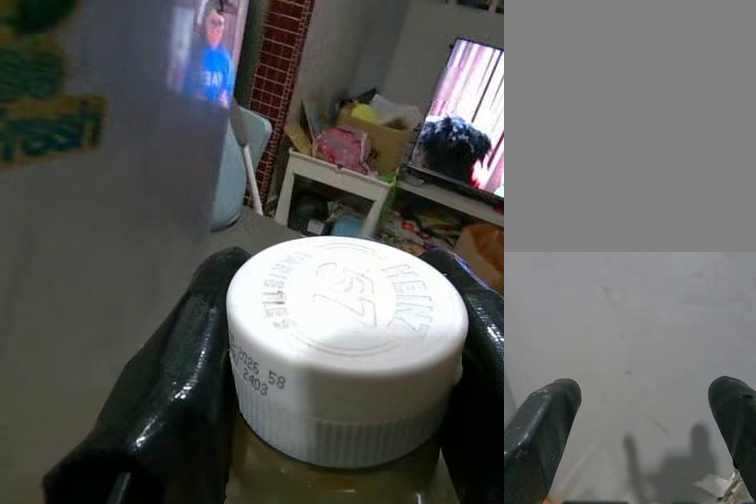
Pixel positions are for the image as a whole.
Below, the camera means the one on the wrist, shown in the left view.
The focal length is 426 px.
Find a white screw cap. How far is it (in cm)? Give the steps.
Pixel: (347, 335)
Edges: (230, 353), (461, 353)
Apparent size = 461 − 230 = 231 px
True size ≈ 3.4 cm
Depth = focal length × true size / apparent size = 426 × 3.4 / 231 = 6.3 cm
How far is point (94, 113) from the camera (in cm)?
35.7
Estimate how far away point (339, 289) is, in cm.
6.6
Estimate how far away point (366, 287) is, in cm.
6.7
